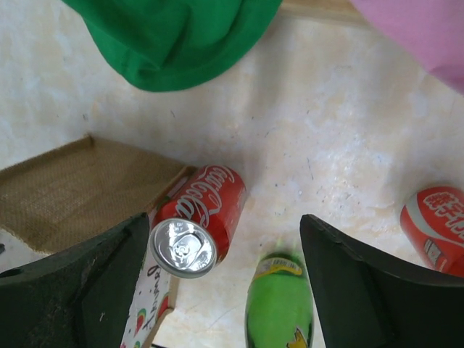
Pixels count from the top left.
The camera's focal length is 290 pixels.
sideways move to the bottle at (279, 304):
4.7 cm to the right.
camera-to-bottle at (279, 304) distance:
25.7 cm.
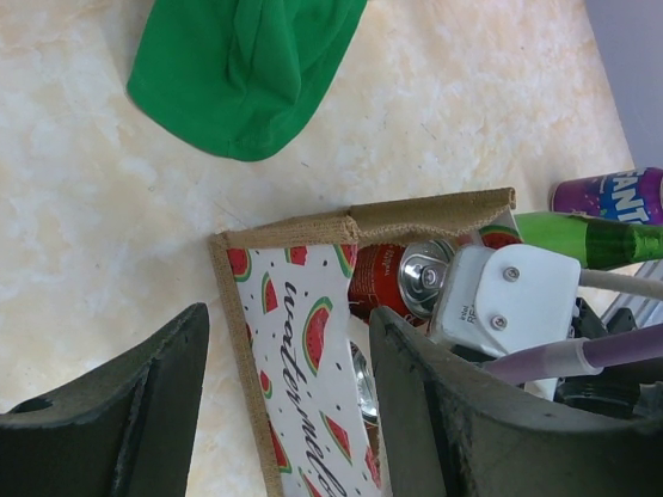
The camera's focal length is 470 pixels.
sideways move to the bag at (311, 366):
1.2 cm to the right.
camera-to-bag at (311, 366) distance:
24.7 cm.
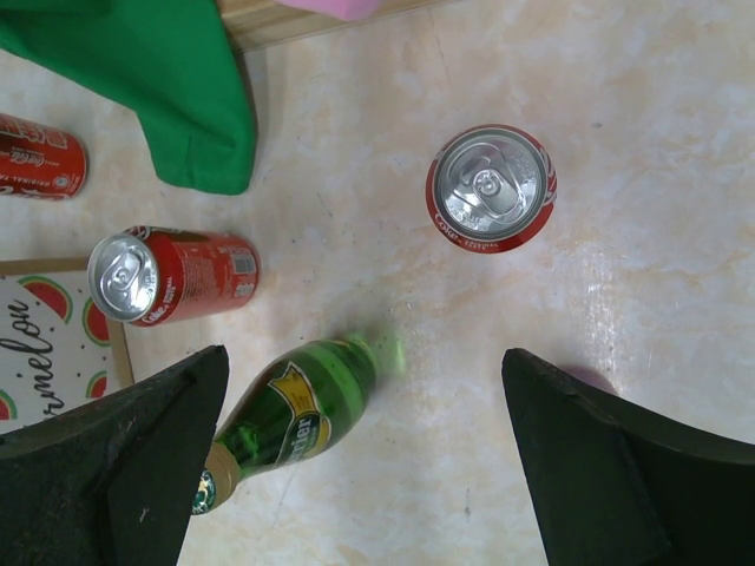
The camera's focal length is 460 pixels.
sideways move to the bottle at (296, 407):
4.0 cm to the left.
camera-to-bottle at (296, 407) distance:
24.9 cm.
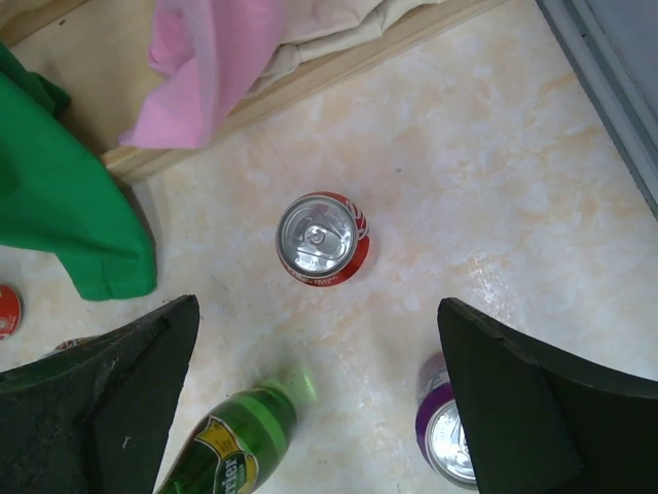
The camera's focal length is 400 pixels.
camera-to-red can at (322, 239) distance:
26.0 cm.
